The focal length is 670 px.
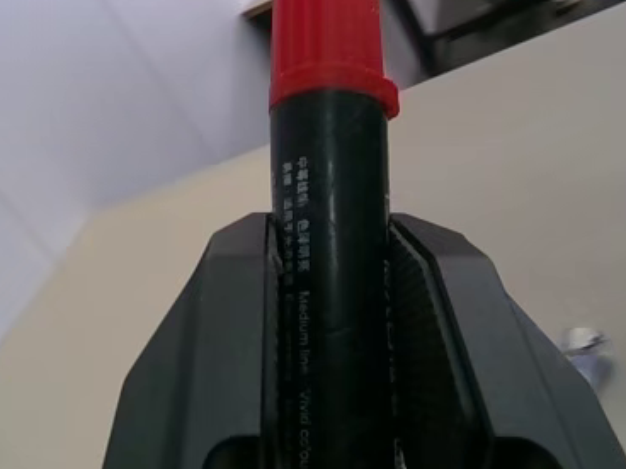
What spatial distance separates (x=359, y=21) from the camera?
0.331 ft

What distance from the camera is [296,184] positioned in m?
0.093

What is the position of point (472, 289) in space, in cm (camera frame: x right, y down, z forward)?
(1.7, 0.6, 7.4)

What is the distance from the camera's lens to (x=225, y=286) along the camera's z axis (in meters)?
0.073

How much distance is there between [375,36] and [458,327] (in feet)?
0.172

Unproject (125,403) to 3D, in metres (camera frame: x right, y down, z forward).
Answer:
(-0.018, 0.017, 0.065)

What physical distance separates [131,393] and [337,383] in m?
0.028

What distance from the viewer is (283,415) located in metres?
0.084

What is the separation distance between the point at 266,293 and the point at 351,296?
0.018 m

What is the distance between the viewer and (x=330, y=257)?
0.292 ft

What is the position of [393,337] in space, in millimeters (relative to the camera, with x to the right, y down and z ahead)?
(10, 14, 89)

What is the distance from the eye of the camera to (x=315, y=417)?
83 mm

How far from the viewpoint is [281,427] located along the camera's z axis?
8.4cm

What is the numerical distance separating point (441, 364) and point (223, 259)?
0.027 meters

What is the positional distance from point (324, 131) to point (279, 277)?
0.071ft

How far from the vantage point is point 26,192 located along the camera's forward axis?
79.9 centimetres

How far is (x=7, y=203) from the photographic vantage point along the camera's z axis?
776mm
